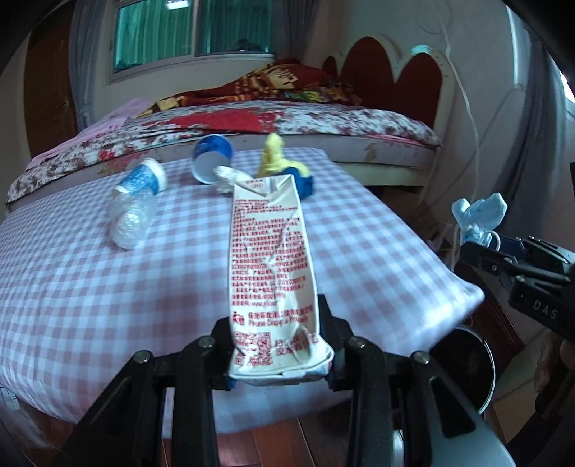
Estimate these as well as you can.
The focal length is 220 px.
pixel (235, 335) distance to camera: 3 inches.
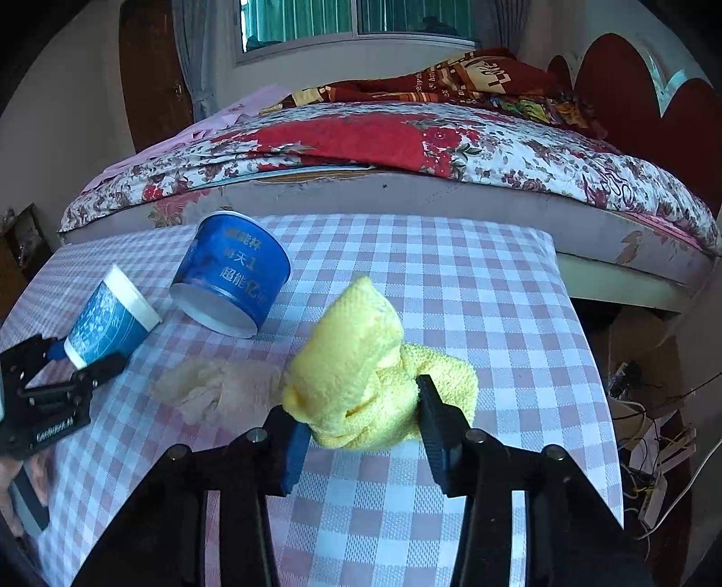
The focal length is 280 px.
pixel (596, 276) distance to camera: 15 inches.
